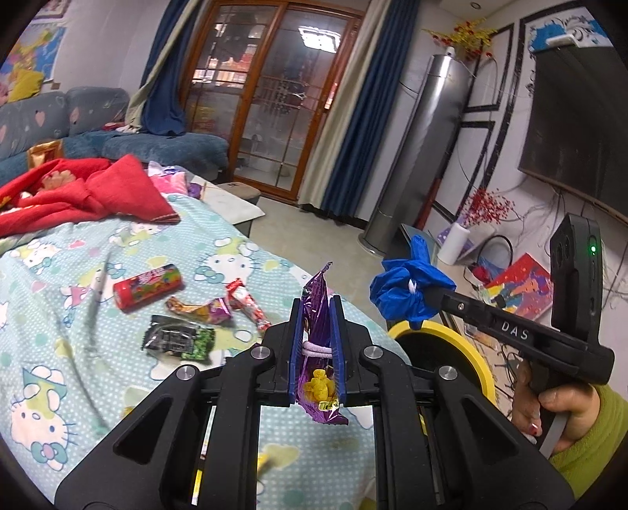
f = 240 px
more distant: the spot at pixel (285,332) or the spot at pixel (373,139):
spot at pixel (373,139)
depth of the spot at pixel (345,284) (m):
1.47
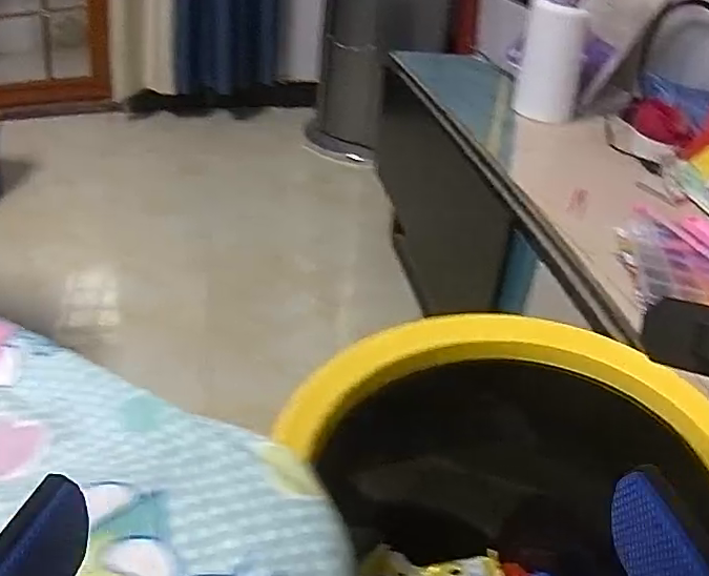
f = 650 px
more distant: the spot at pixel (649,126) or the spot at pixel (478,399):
spot at pixel (649,126)
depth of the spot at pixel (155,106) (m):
2.10
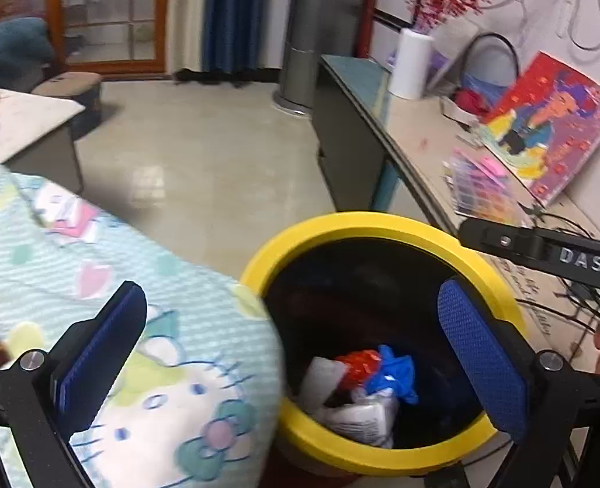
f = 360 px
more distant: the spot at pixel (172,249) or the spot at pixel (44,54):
spot at pixel (44,54)
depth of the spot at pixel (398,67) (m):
0.91
